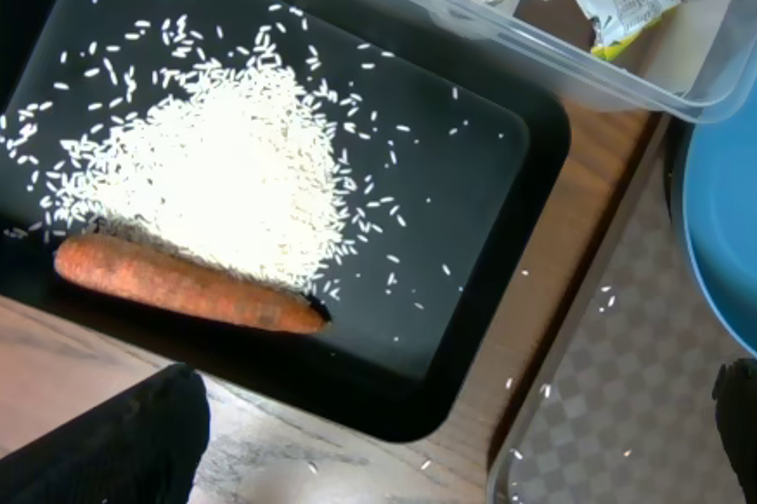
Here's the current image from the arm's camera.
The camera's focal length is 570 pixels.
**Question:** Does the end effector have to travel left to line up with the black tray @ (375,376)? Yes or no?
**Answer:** yes

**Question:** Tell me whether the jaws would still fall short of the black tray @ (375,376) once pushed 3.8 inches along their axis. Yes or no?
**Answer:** yes

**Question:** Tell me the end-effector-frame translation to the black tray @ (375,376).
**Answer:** left: 1.7 inches, down: 5.9 inches and forward: 6.2 inches

